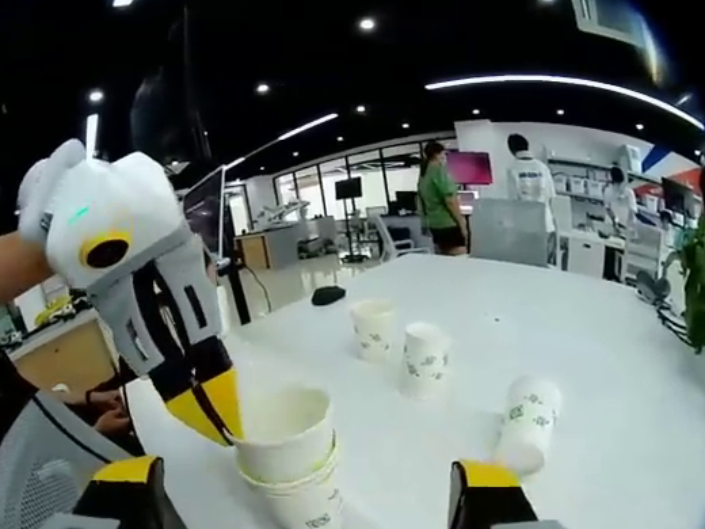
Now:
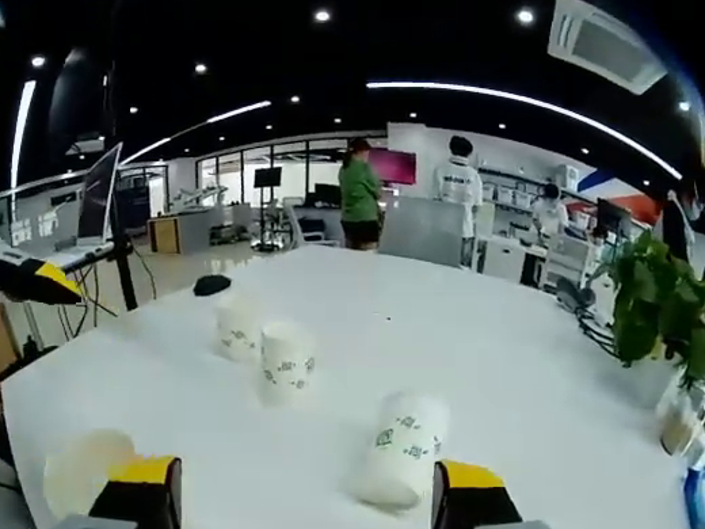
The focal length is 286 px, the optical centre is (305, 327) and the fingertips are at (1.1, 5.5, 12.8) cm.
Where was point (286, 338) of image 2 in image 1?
[426, 336]
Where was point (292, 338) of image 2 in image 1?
[430, 336]
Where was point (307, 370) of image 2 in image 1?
[443, 364]
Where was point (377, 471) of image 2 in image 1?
[513, 440]
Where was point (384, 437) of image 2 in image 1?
[516, 411]
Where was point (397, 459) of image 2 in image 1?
[530, 427]
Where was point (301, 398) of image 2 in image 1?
[439, 388]
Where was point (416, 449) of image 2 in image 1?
[541, 419]
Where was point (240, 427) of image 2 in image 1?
[389, 417]
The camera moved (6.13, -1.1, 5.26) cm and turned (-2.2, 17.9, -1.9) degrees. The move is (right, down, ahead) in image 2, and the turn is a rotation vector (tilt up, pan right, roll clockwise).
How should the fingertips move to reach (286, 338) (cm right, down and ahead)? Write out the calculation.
Match in image 1: (426, 336)
Lens distortion: too large to triangulate
Estimated depth: about 29.8 cm
Right of the camera = (x - centre x) * depth / focal length = (286 - 305) * 29.8 / 286 = -2.0 cm
Down from the camera = (y - centre y) * depth / focal length = (338 - 327) * 29.8 / 286 = 1.1 cm
From the fingertips = (right, down, depth) - fingertips = (-2.0, 1.1, 29.8) - (1.1, 5.5, 12.8) = (-3.1, -4.4, 17.0) cm
Would closing now pinch that exact spot? no
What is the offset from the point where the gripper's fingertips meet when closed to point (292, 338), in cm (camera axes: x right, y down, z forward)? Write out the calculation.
Match in image 1: (430, 336)
Lens distortion: too large to triangulate
Estimated depth: about 29.9 cm
Right of the camera = (x - centre x) * depth / focal length = (292 - 305) * 29.9 / 286 = -1.4 cm
Down from the camera = (y - centre y) * depth / focal length = (338 - 327) * 29.9 / 286 = 1.1 cm
From the fingertips = (right, down, depth) - fingertips = (-1.4, 1.1, 29.9) - (1.1, 5.5, 12.8) = (-2.5, -4.4, 17.1) cm
Would closing now pinch that exact spot? no
